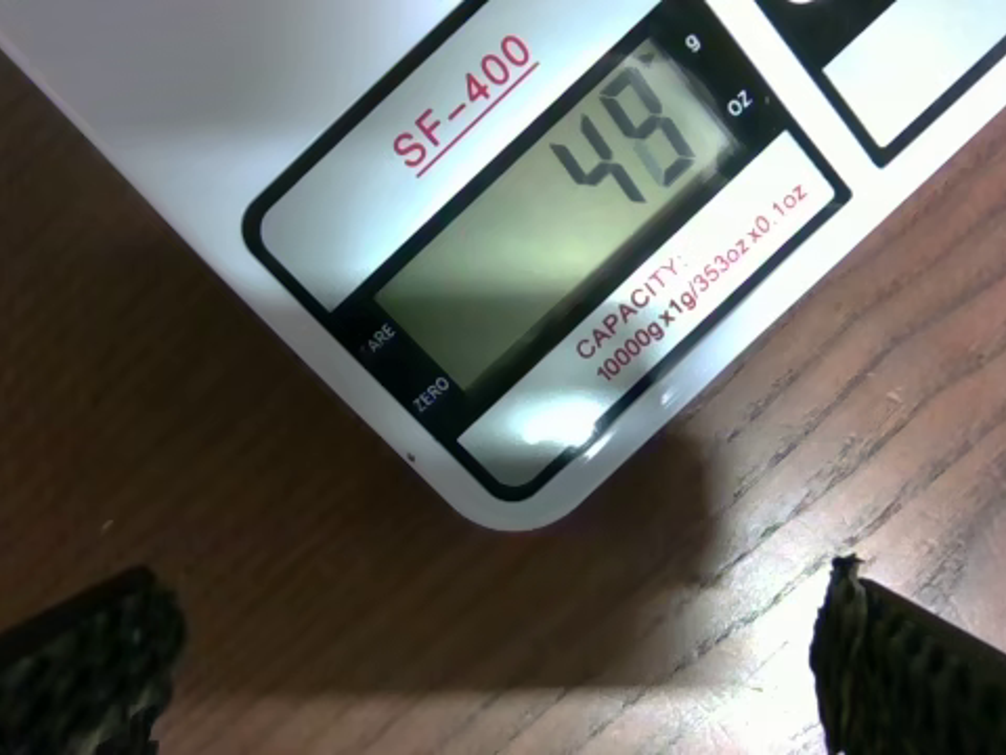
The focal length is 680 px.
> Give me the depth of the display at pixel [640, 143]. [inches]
Maybe 3.7 inches.
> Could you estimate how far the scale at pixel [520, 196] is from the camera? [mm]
Roughly 94 millimeters from the viewpoint.
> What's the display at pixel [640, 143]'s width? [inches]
I'd estimate 0.7 inches.
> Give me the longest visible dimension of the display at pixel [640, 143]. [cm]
Probably 5.3 centimeters.
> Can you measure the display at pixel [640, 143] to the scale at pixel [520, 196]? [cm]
It comes to 1.8 centimeters.
